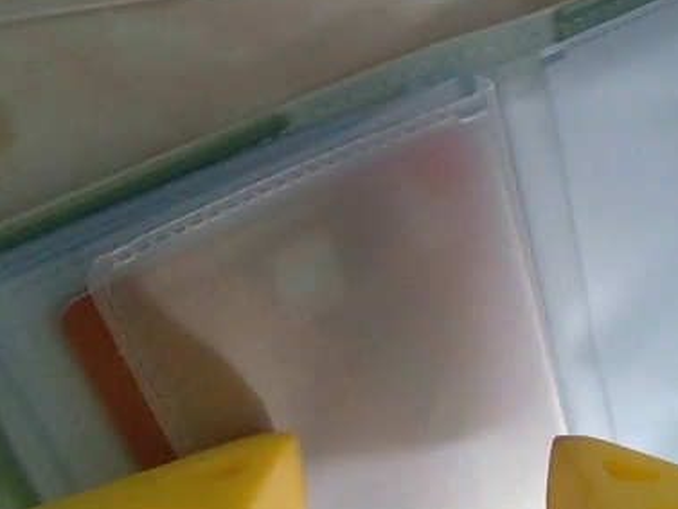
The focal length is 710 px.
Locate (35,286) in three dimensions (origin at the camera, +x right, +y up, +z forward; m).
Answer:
(-0.033, -0.003, 0.082)

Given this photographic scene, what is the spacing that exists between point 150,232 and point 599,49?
6.7 cm

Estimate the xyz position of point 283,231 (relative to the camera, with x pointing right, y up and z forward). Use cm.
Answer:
(-0.6, 0.3, 8.5)

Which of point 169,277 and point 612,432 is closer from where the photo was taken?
point 169,277

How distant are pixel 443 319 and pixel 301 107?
35mm

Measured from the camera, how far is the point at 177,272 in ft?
0.27

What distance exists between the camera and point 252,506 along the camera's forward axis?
75 millimetres

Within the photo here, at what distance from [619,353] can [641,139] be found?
3.7 cm

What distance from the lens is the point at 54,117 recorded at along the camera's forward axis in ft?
0.27

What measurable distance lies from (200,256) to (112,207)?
0.01 metres

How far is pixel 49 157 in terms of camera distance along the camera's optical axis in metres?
0.08

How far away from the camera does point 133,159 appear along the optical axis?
8.8cm

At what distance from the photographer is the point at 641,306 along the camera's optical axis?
11.7 centimetres

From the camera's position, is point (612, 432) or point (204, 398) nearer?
point (204, 398)

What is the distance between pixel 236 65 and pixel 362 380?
4.4 cm

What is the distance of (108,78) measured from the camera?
8.4cm

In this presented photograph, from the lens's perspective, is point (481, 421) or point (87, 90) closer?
point (87, 90)

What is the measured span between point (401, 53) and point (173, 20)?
32 millimetres

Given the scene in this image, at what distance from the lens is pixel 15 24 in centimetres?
7.9

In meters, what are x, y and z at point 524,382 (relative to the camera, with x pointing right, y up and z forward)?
(0.029, -0.020, 0.109)

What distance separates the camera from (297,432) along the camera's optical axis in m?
0.10
